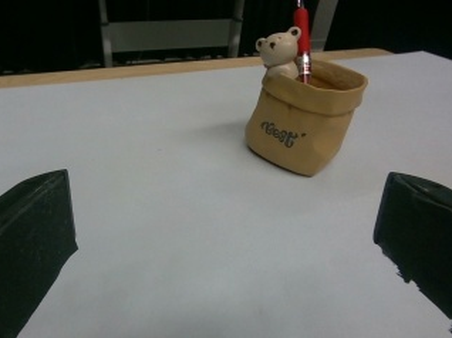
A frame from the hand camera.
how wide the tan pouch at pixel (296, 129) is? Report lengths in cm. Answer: 7.3 cm.
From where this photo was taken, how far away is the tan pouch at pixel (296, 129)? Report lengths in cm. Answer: 24.0 cm.
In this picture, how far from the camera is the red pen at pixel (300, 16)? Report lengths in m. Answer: 0.256 m.
